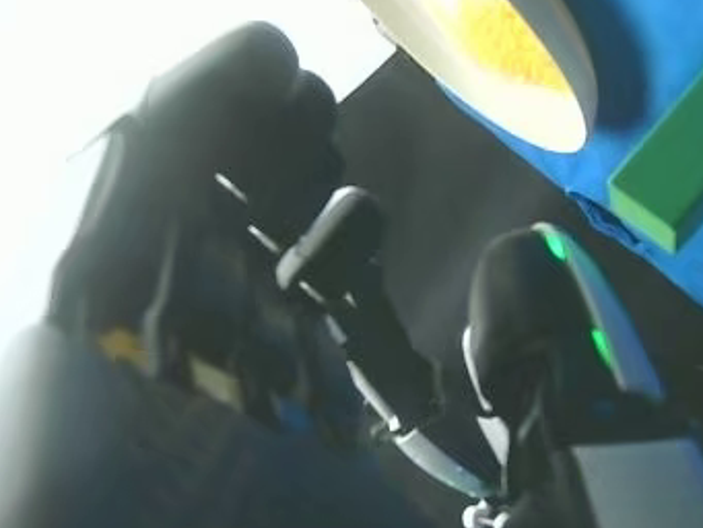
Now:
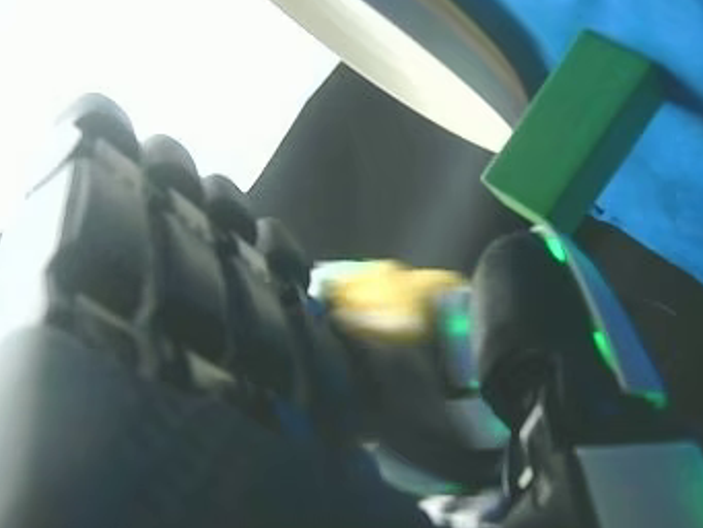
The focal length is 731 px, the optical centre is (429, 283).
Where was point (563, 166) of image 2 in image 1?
[694, 176]
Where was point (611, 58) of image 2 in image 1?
out of view
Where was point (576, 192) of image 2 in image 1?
[700, 203]
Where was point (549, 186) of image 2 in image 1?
[678, 193]
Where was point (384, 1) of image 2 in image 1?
out of view
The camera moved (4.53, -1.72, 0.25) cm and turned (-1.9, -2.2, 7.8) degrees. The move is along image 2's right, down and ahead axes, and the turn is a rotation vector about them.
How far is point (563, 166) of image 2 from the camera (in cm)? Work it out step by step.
Match in image 1: (694, 176)
Lens distortion: small
Without the rotation = (694, 176) rotated by (1.9, 2.2, -7.8) degrees = (709, 112)
Disparity in x = 709 - 563 = 146 px
Pixels from centre = 709 - 429 = 280 px
Depth = (focal length * move right - pixels from centre * move ahead) / disparity = (731 * 4.53 - 280 * 0.25) / 146 = (3311.43 - 70) / 146 = 3241.43 / 146 = 22.2 cm
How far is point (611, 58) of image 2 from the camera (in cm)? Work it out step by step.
Match in image 1: out of view, so can't triangulate
Depth: about 21.5 cm
